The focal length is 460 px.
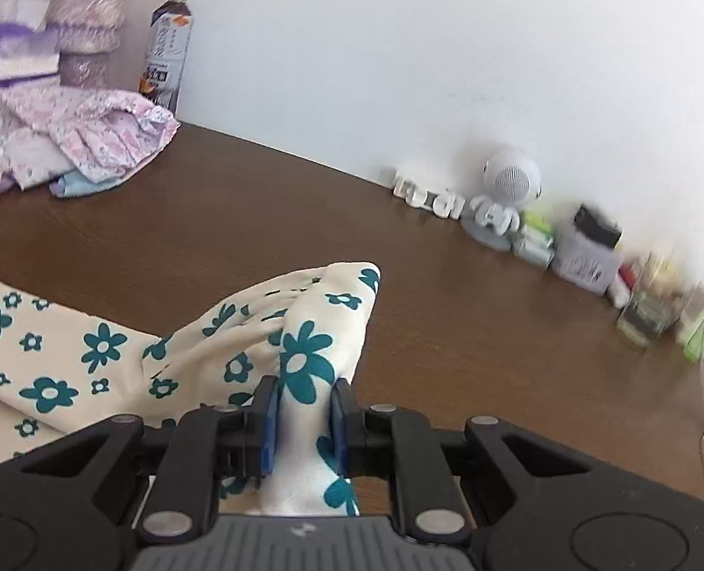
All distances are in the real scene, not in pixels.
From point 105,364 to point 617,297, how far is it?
2.146 feet

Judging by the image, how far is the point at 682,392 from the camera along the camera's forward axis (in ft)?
1.585

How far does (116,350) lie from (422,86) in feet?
1.761

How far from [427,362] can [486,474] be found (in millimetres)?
306

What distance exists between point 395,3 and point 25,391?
617mm

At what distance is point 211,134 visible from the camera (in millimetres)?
652

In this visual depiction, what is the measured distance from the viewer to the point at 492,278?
21.58 inches

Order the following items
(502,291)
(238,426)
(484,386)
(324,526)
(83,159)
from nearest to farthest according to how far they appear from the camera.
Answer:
(324,526) → (238,426) → (484,386) → (83,159) → (502,291)

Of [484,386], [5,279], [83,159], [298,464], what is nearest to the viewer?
[298,464]

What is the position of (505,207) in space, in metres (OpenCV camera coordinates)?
(0.217, -0.108, 0.626)

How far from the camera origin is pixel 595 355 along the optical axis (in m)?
0.482

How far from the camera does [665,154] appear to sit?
0.584 m

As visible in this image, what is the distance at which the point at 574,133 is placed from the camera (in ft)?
1.979

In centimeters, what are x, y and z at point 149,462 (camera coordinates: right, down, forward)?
(-4.0, 3.6, 8.2)

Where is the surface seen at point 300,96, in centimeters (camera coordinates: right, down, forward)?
(-7.2, -27.6, 64.0)

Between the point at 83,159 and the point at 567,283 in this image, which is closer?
the point at 83,159

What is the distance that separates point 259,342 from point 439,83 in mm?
558

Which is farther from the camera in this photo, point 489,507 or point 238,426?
point 238,426

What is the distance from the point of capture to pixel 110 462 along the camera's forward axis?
0.069 metres

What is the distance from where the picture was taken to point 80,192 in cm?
40.5

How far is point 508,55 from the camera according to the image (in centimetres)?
56.7

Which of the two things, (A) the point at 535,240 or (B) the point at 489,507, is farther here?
(A) the point at 535,240
